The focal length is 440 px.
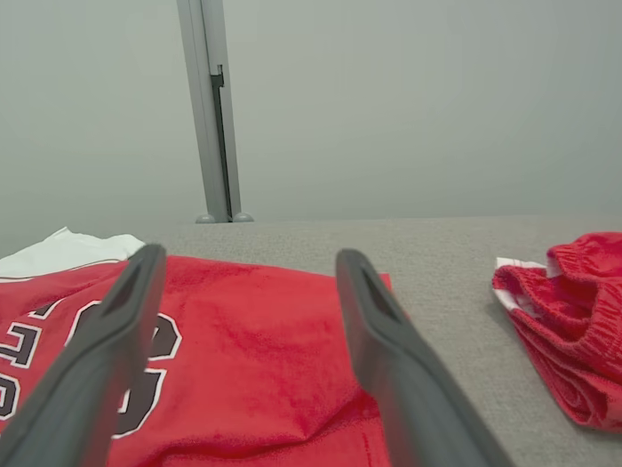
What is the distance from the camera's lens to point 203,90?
0.691 metres

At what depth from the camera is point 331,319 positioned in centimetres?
28.0

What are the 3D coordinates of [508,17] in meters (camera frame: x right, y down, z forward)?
(0.275, -0.303, 0.639)

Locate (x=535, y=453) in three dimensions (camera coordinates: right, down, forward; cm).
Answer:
(11.3, 11.1, 23.1)

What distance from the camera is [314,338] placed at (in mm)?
271

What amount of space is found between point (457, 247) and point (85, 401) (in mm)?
399

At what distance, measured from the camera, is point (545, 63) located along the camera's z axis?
26.22 inches

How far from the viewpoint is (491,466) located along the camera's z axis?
65 millimetres

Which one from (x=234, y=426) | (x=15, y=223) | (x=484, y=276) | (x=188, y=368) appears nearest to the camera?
(x=234, y=426)

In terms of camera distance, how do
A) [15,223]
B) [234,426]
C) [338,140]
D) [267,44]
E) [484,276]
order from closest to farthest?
[234,426]
[484,276]
[267,44]
[338,140]
[15,223]

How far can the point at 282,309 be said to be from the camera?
0.296 meters

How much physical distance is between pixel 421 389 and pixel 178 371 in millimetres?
209

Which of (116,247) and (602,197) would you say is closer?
(116,247)

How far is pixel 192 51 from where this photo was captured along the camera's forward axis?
66.0 cm

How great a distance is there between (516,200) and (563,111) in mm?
150

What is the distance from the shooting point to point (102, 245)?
43.2cm

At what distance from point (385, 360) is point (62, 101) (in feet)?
2.583

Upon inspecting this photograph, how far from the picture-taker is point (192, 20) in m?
0.641

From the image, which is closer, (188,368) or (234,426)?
(234,426)

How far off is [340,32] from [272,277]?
1.516 feet

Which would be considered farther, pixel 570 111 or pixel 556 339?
pixel 570 111

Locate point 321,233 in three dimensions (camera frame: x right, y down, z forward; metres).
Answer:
(0.010, -0.001, 0.460)

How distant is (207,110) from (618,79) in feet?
2.023
